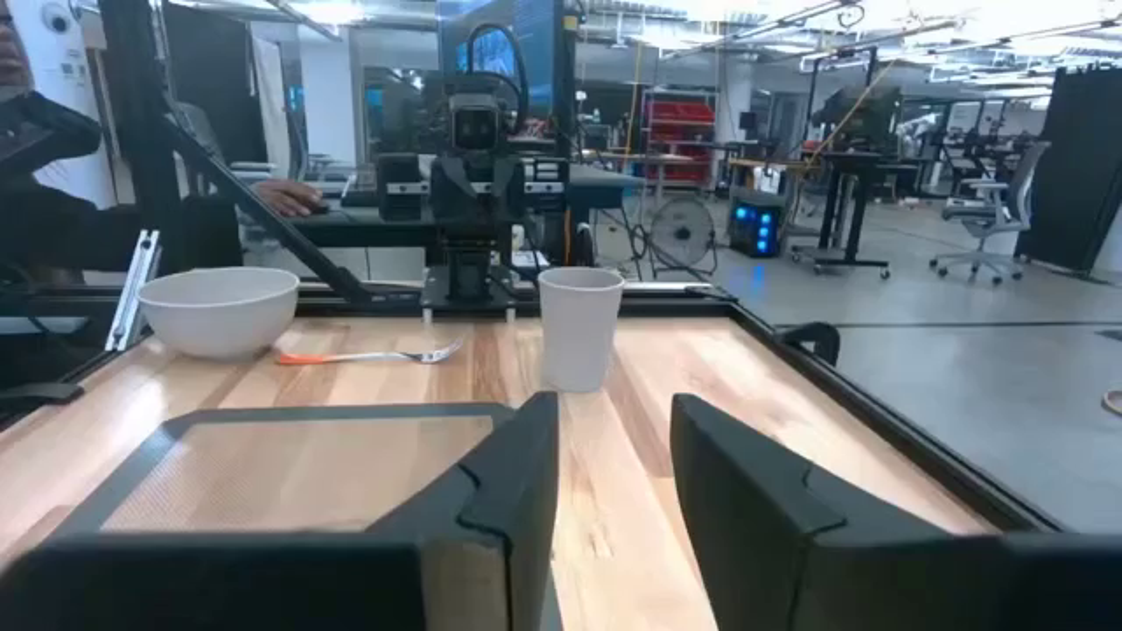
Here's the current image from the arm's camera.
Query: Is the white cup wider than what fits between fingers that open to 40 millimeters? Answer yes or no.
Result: Yes
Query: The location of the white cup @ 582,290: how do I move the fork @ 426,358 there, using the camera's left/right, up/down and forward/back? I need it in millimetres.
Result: 165 millimeters to the right / 69 millimeters up / 106 millimeters back
